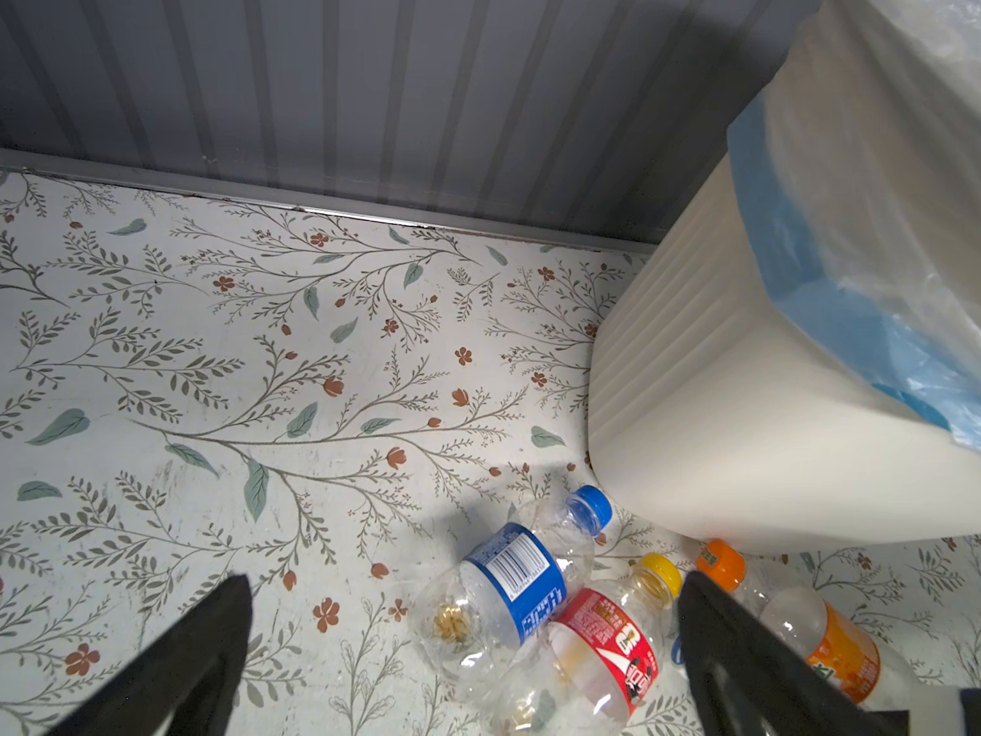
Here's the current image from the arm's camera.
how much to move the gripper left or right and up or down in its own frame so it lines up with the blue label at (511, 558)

0.032 metres to the right; 0.137 metres down

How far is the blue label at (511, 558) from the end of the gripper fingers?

Approx. 0.186 metres

